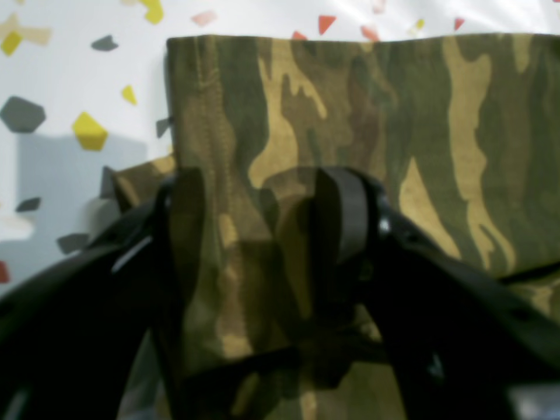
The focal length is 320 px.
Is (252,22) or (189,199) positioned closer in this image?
(189,199)

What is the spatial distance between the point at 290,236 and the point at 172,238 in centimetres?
4.5

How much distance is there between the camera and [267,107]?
0.123 meters

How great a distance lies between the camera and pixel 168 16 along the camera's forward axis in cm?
12.6

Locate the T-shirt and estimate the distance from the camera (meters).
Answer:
(391, 151), 0.136 meters

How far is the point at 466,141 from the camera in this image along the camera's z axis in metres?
0.149

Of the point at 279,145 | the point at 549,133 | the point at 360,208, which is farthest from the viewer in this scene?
the point at 549,133

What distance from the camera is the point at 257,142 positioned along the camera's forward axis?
11.9 centimetres

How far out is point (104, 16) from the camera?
12.0cm

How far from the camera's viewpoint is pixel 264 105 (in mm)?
123

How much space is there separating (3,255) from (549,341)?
152 millimetres

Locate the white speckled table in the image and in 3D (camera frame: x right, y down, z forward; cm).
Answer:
(6, 146), at (-9.9, -2.3, 11.0)

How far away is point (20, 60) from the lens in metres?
0.113

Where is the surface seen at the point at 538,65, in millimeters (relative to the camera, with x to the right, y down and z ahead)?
(139, -78, 174)

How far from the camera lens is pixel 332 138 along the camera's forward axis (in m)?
0.129

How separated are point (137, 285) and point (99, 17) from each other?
108 millimetres

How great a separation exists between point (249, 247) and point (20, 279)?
0.269 feet

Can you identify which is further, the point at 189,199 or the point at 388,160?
the point at 388,160

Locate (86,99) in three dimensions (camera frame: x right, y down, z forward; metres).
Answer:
(-0.073, -0.042, 0.117)
